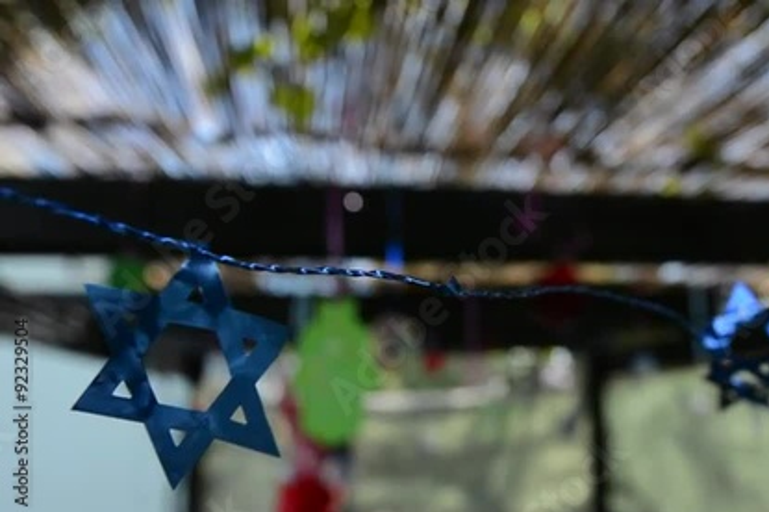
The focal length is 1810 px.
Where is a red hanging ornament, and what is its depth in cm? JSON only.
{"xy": [560, 301], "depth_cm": 269.2}
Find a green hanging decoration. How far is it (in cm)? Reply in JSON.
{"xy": [334, 373], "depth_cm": 221.2}
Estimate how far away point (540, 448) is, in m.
3.779
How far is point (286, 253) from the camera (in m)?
2.620
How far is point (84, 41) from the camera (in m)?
2.116
